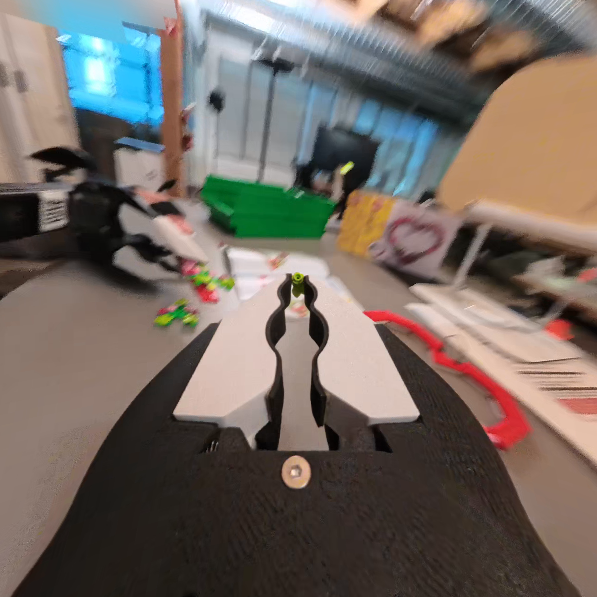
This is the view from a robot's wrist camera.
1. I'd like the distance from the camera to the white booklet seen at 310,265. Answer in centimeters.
Depth: 45.2 centimeters.
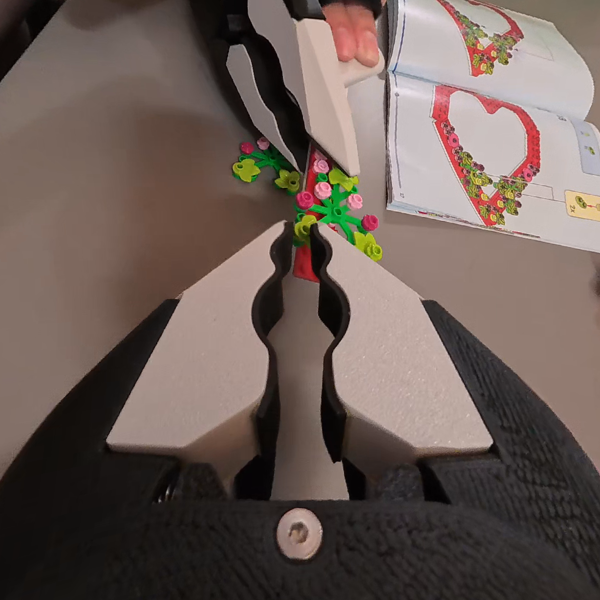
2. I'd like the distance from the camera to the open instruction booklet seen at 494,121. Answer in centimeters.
Depth: 27.4 centimeters.
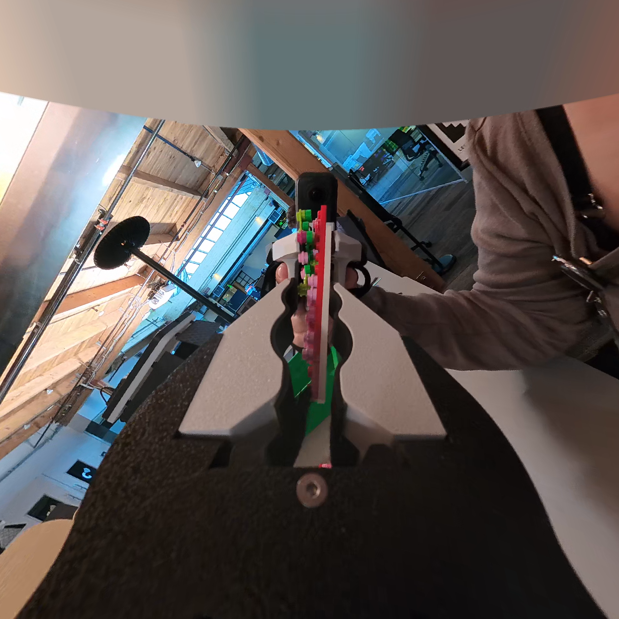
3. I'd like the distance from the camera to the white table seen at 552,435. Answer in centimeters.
Depth: 26.8 centimeters.
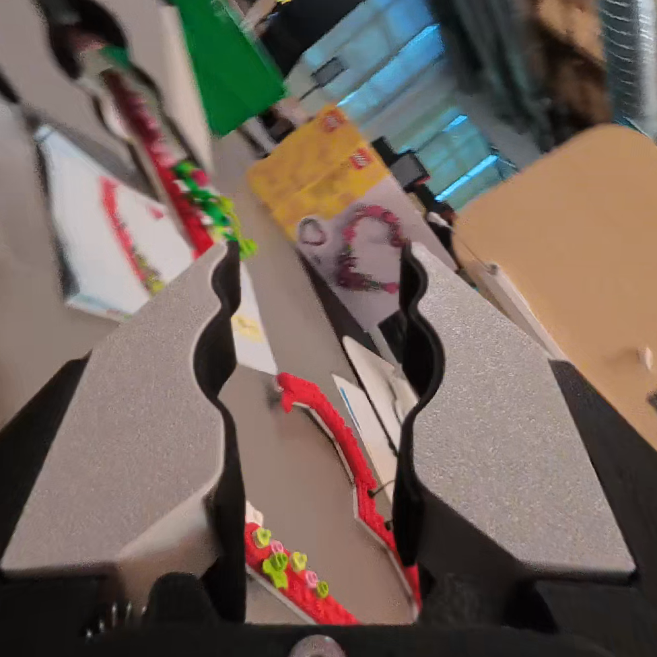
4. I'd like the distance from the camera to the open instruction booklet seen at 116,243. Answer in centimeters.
Depth: 30.1 centimeters.
